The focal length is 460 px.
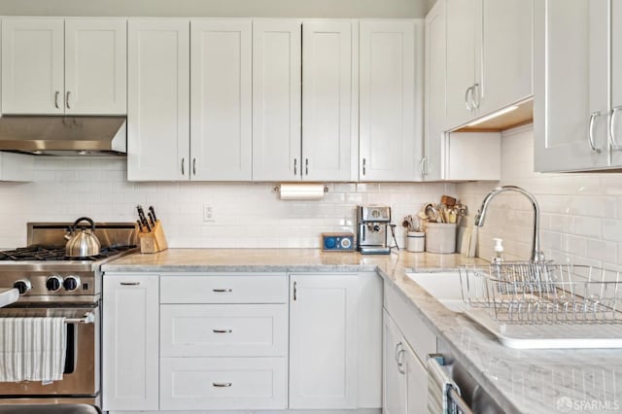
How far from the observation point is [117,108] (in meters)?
2.81

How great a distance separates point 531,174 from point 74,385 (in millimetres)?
2533

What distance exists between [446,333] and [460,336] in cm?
5

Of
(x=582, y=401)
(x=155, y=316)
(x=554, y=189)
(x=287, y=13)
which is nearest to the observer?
(x=582, y=401)

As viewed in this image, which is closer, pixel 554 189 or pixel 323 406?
pixel 554 189

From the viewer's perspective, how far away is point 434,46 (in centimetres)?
260

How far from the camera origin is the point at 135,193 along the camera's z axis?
314 cm

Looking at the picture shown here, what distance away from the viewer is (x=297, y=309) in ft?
8.20

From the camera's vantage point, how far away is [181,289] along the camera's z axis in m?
2.48

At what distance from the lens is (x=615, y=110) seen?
104cm

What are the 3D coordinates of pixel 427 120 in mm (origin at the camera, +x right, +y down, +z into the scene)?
(710, -526, 2789)

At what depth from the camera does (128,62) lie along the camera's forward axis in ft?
9.21

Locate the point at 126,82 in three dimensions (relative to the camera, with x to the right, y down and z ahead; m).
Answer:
(-1.14, -0.77, 2.81)

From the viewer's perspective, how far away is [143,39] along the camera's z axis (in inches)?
111

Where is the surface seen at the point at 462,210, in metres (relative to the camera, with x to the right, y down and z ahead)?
(0.98, 0.02, 2.96)

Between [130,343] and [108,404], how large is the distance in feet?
1.17

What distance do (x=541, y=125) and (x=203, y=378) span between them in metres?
2.07

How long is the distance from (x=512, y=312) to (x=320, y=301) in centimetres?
130

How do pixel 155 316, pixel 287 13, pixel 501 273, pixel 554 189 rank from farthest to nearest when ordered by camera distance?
pixel 287 13
pixel 155 316
pixel 554 189
pixel 501 273

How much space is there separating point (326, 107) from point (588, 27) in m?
1.80

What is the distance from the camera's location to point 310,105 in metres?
2.83

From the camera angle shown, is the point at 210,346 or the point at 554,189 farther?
the point at 210,346

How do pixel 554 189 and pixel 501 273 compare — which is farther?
pixel 554 189
